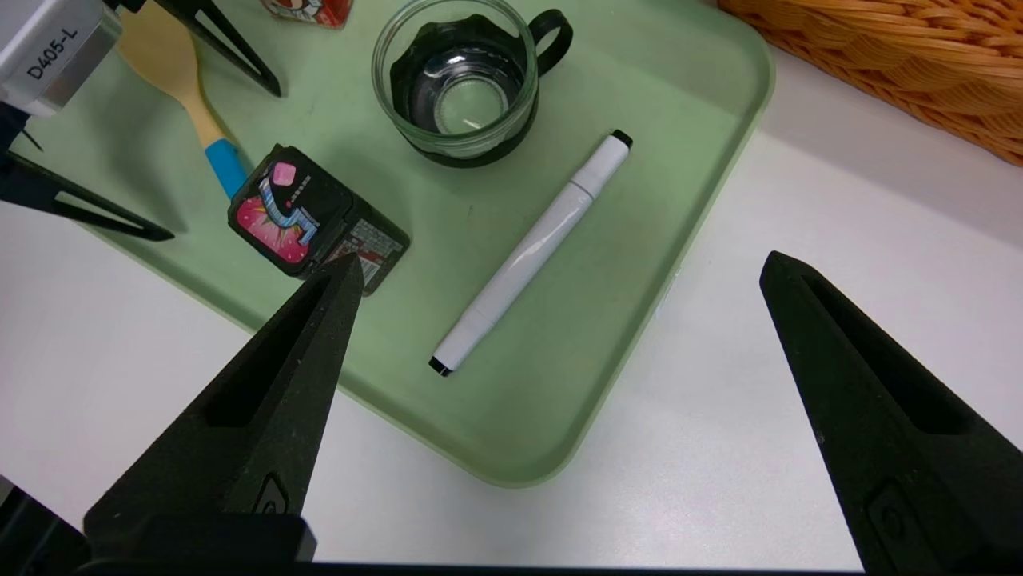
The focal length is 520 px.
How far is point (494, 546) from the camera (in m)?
0.259
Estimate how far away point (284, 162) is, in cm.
20.5
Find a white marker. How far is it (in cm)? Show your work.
Location: (580, 193)
Edges: (437, 370), (627, 135)
Apparent size = sqrt((627 - 437)^2 + (370 - 135)^2) = 302 px
Physical size: about 15.3 cm
Depth = focal length * physical size / apparent size = 520 * 15.3 / 302 = 26.3 cm
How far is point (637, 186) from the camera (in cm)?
27.4
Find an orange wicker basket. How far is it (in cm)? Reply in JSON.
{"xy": [929, 53], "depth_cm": 18.8}
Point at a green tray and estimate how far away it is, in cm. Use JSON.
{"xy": [662, 74], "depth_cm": 28.1}
